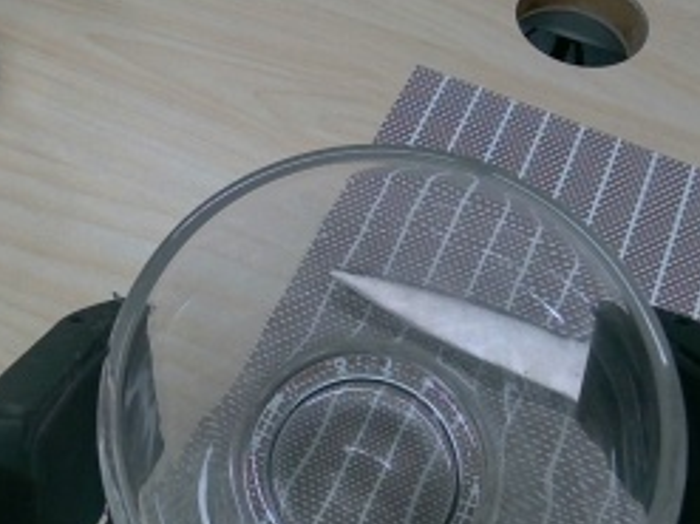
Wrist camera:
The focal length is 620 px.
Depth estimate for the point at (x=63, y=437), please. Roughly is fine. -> 6 cm from the camera.
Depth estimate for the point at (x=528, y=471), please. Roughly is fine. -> 12 cm from the camera.
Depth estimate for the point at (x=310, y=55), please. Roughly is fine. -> 24 cm from the camera.
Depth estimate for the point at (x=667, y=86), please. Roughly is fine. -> 23 cm from the camera.
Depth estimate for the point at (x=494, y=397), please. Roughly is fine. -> 13 cm from the camera.
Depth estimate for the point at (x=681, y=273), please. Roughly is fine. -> 20 cm from the camera.
